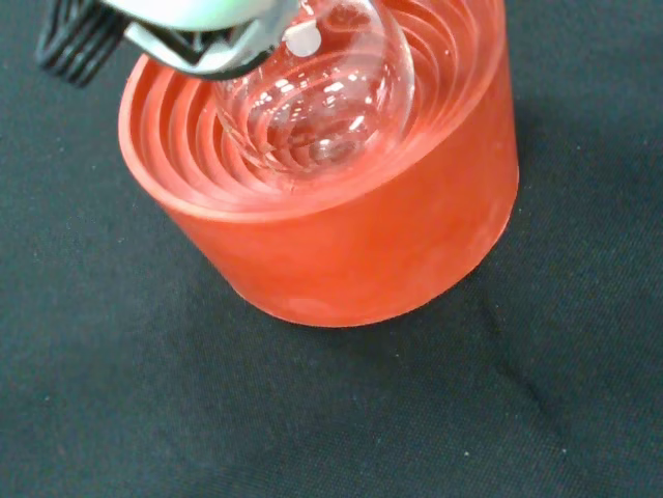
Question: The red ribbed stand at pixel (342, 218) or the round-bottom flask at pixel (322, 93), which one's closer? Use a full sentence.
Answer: Of the round-bottom flask at pixel (322, 93) and the red ribbed stand at pixel (342, 218), nearest the camera position is the red ribbed stand.

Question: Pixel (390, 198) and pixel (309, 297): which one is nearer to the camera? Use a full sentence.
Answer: In the comparison between pixel (390, 198) and pixel (309, 297), the closer to the camera is pixel (390, 198).

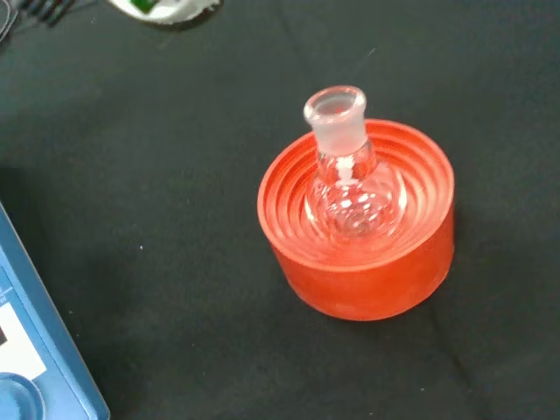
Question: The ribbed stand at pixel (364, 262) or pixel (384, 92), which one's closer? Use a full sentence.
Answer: Of pixel (384, 92) and the ribbed stand at pixel (364, 262), nearest the camera position is the ribbed stand at pixel (364, 262).

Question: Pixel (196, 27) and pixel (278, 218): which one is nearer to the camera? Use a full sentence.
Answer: In the comparison between pixel (196, 27) and pixel (278, 218), the closer to the camera is pixel (278, 218).

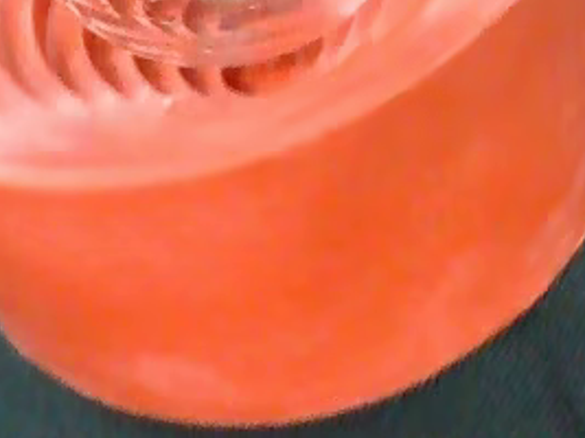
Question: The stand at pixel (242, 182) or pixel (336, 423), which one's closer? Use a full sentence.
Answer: Of pixel (336, 423) and the stand at pixel (242, 182), nearest the camera position is the stand at pixel (242, 182).

